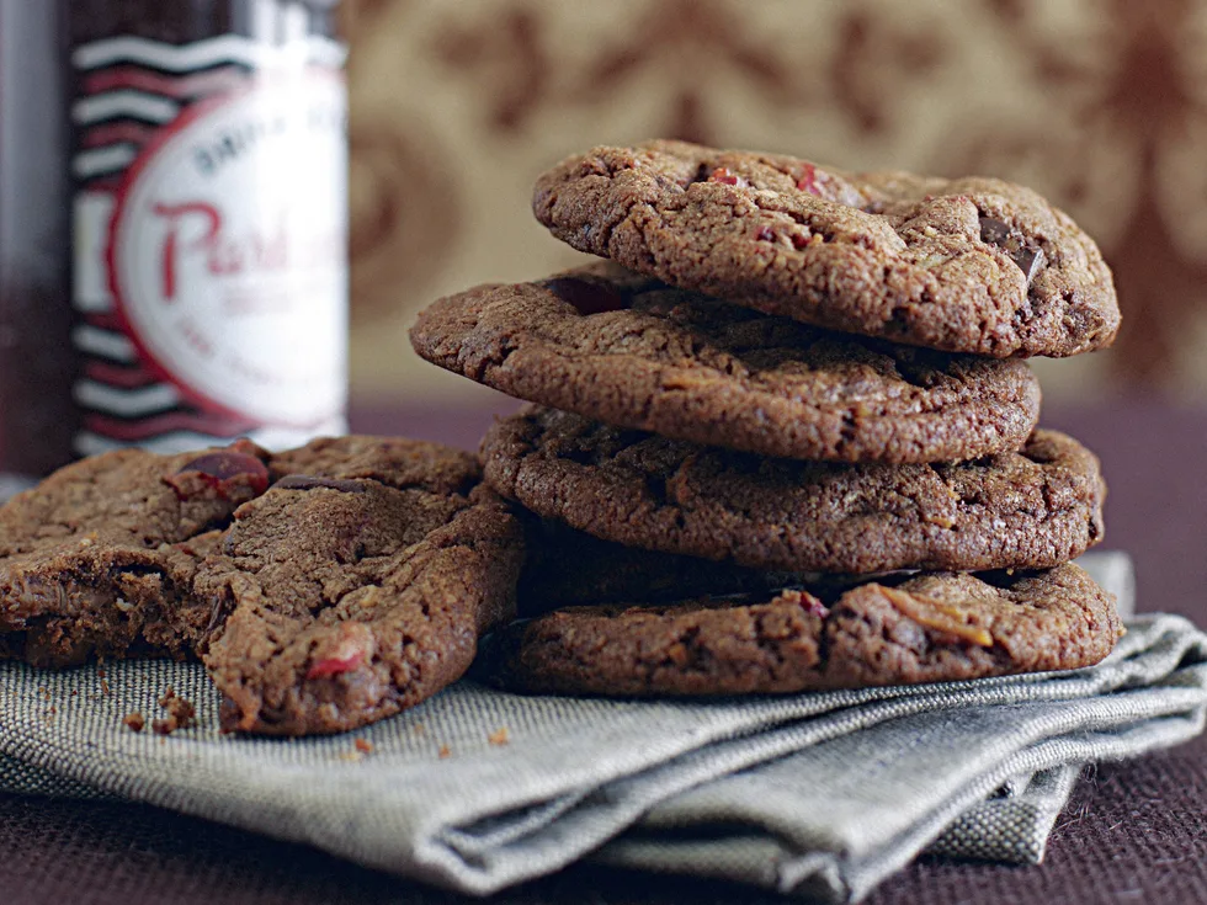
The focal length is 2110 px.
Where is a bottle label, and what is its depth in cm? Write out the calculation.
Pixel: (209, 243)
Edges: (209, 40), (209, 442)
Span in pixels = 442 - 40 = 402 px
True span ≈ 7.5 cm
Distance = focal length * true span / span in pixels = 2110 * 7.5 / 402 = 39.4 cm
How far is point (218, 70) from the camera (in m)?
0.38
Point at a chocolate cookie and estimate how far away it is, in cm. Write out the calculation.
Pixel: (820, 638)
Edges: (500, 658), (1116, 613)
Span in pixels = sqrt((1116 - 500)^2 + (658 - 613)^2) = 618 px
True span ≈ 7.7 cm
Distance = focal length * true span / span in pixels = 2110 * 7.7 / 618 = 26.3 cm
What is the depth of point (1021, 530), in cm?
27.6
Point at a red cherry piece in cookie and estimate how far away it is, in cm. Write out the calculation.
Pixel: (221, 475)
Edges: (164, 479), (267, 472)
Span in pixels = sqrt((267 - 164)^2 + (479 - 472)^2) = 103 px
True span ≈ 1.5 cm
Distance = focal length * true span / span in pixels = 2110 * 1.5 / 103 = 30.7 cm
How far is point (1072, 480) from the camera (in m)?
0.29
